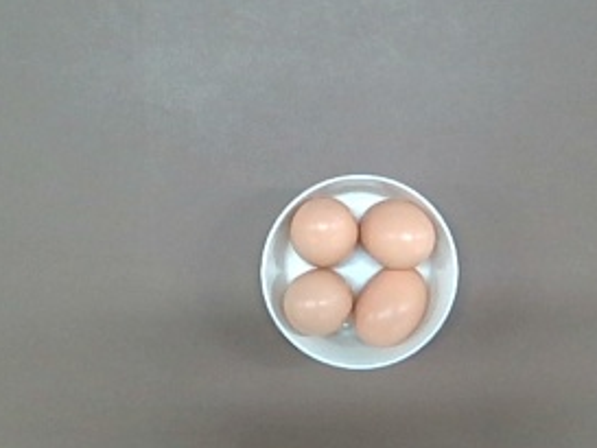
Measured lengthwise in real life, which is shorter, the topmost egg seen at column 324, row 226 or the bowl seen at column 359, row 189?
The topmost egg
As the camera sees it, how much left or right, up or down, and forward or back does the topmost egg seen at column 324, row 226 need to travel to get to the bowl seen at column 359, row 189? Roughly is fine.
1 inch to the right, 1 inch up, 1 inch forward
